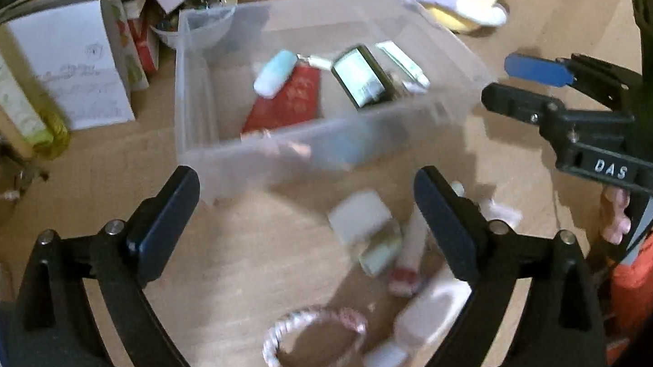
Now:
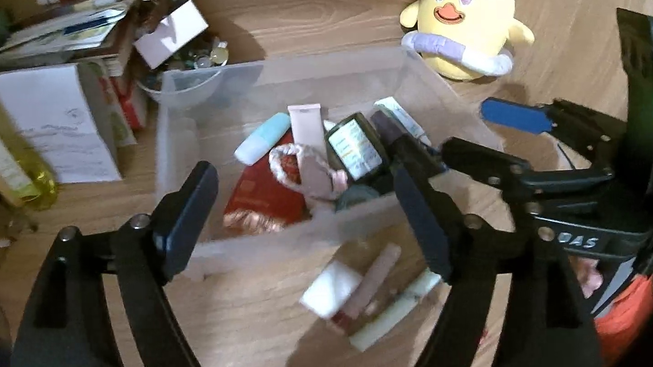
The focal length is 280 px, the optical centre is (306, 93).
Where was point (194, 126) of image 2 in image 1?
[206, 65]
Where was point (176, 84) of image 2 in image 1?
[190, 24]
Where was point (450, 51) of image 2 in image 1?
[445, 1]
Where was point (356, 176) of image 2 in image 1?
[360, 102]
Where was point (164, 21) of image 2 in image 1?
out of view
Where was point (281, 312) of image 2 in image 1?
[293, 233]
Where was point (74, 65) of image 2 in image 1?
[97, 0]
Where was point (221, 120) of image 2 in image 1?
[232, 60]
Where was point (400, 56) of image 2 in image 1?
[398, 2]
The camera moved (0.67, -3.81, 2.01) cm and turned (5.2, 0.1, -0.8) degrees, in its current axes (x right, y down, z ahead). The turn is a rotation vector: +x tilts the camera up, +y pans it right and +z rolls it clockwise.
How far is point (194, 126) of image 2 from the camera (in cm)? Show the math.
Match in image 1: (206, 65)
Lens distortion: too large to triangulate
Depth ≈ 26.7 cm
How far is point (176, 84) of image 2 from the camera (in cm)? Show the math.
Match in image 1: (190, 24)
Lens distortion: too large to triangulate
Depth ≈ 23.3 cm
